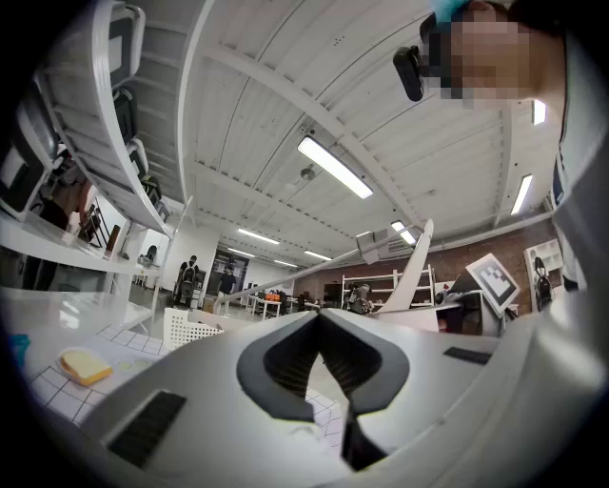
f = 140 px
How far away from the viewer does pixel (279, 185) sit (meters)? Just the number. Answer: 2.45
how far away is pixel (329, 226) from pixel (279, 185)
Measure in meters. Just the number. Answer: 1.72
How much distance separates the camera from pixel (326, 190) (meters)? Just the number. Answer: 2.42
